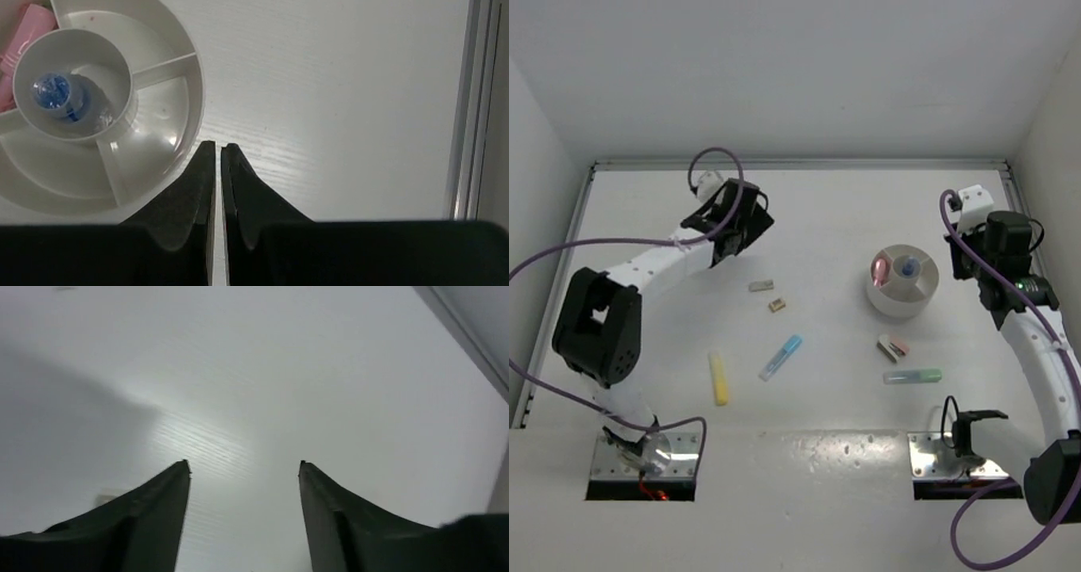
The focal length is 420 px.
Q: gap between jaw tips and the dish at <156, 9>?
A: 15.0 cm.
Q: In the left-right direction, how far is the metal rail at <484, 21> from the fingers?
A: Right: 27.3 cm.
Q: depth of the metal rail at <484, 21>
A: 43.1 cm.
